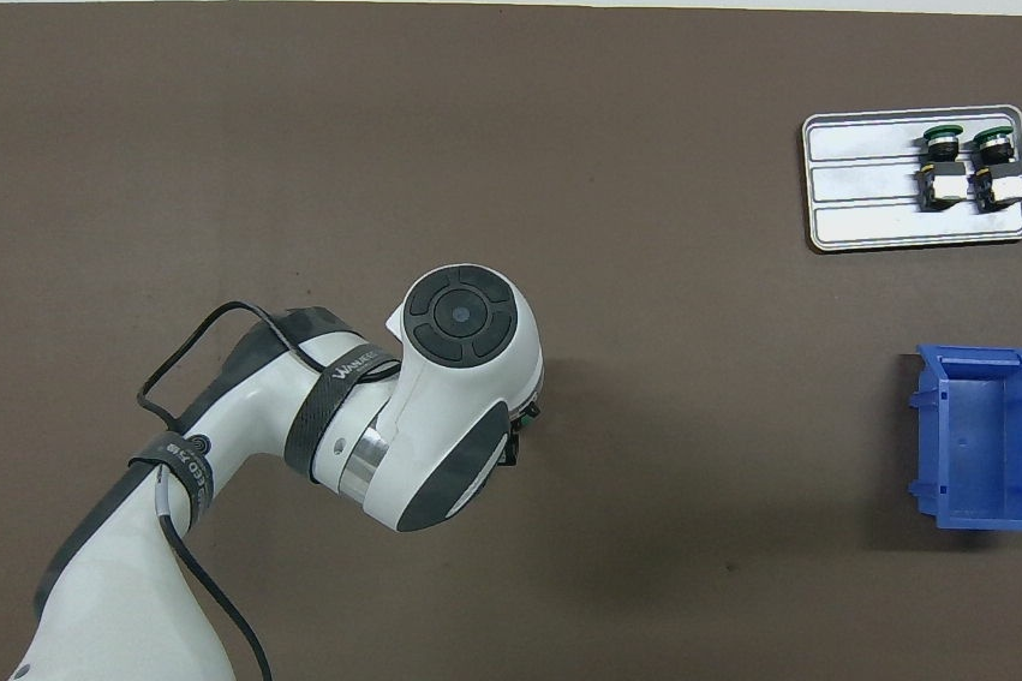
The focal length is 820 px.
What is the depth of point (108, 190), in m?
0.874
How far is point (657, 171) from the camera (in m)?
0.877
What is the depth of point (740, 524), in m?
0.844
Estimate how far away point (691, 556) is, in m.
0.838
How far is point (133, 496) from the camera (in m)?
0.443
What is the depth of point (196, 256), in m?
0.854
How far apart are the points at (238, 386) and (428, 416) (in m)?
0.119
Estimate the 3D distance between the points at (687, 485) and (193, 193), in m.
0.601
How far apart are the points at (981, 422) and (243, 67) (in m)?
0.861
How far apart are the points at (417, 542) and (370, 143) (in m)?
0.424
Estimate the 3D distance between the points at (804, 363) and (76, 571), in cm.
66.2
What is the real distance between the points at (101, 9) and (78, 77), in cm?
7.8
